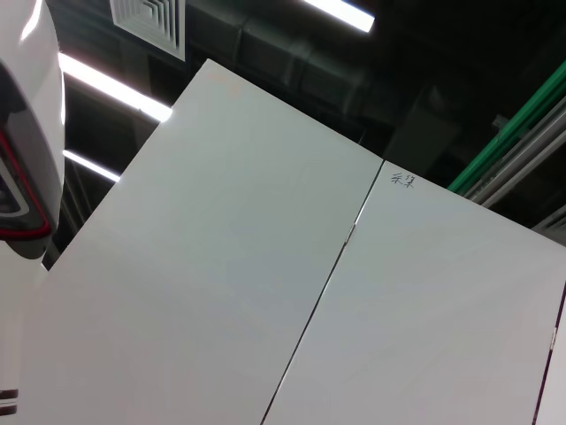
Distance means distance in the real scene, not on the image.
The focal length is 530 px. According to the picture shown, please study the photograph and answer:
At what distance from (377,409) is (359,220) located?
325mm

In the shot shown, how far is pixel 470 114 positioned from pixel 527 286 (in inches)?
91.05

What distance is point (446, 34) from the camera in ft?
9.004

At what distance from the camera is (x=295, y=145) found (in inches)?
39.89

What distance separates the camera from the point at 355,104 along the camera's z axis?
3396mm

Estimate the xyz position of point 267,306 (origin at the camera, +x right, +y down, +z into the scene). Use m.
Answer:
(-0.035, 0.153, 0.881)

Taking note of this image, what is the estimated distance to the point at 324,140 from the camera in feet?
3.391

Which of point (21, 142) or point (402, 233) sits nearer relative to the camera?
point (21, 142)

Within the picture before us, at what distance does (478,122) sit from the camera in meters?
3.147

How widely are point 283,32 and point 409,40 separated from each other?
2.378 ft

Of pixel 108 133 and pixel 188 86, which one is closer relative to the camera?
pixel 188 86

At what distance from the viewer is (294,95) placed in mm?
3524

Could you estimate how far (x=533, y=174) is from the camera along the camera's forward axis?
128.34 inches

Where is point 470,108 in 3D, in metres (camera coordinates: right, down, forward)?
(1.033, -0.602, 3.079)

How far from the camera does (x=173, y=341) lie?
0.830 meters

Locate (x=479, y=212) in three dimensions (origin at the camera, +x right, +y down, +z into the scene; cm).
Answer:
(37.1, -0.4, 104.7)

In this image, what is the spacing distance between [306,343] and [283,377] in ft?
0.213

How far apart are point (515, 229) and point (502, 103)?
7.062 ft

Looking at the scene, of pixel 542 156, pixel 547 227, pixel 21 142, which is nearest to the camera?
pixel 21 142

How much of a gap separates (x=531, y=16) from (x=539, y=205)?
139.8cm

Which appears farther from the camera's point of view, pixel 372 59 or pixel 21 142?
pixel 372 59

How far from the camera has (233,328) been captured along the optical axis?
0.857 m

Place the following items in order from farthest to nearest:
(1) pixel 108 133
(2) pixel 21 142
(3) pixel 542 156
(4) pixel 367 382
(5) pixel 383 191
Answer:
(1) pixel 108 133
(3) pixel 542 156
(5) pixel 383 191
(4) pixel 367 382
(2) pixel 21 142
